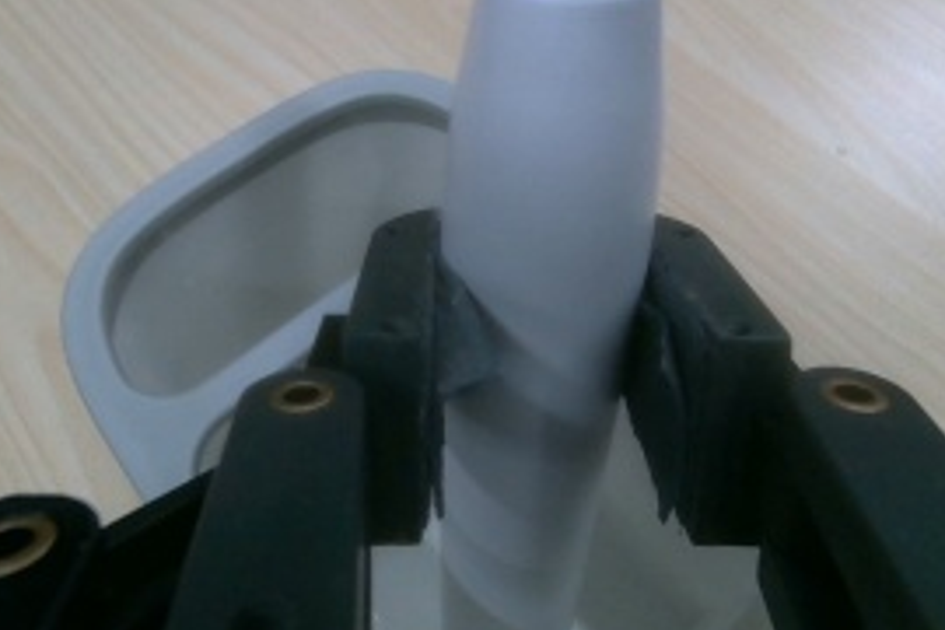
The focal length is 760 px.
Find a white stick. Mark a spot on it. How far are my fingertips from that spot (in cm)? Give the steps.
Where the fingertips would meet: pixel (520, 264), depth: about 11.2 cm
White stick: pixel (558, 110), depth: about 7.6 cm
Forward = object depth - fingertip depth = 7.6 - 11.2 = -3.6 cm
Right of the fingertips: about 0.1 cm
Down from the fingertips: about -1.8 cm
Total distance = sqrt(forward^2 + right^2 + down^2) = sqrt((-3.6)^2 + 0.1^2 + (-1.8)^2) = 4.0 cm
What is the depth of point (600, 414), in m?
0.094
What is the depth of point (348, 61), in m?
0.284
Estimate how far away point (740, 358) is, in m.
0.073
